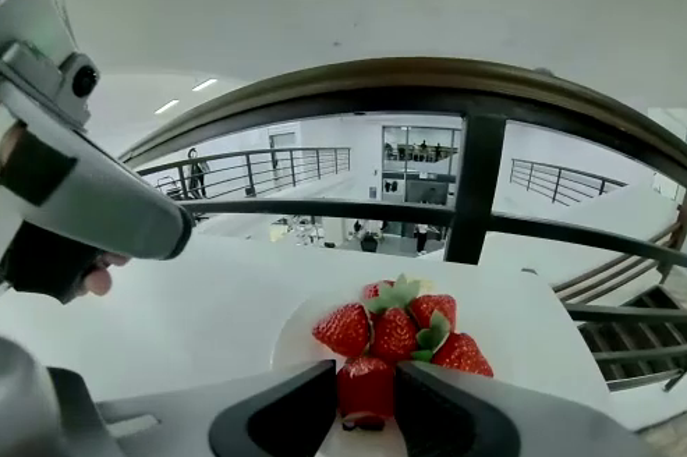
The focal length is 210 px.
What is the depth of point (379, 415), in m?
0.093
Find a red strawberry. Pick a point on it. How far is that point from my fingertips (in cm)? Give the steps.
Where the fingertips would meet: pixel (357, 357), depth ≈ 10.7 cm
Red strawberry: pixel (344, 329), depth ≈ 10.9 cm
Ahead = object depth − fingertip depth = 10.9 − 10.7 = 0.2 cm
Right of the fingertips ≈ -0.7 cm
Down from the fingertips ≈ -1.5 cm
Distance = √(ahead² + right² + down²) = √(0.2² + (-0.7)² + (-1.5)²) = 1.7 cm
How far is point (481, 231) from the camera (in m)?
0.290
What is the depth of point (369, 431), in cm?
9.7
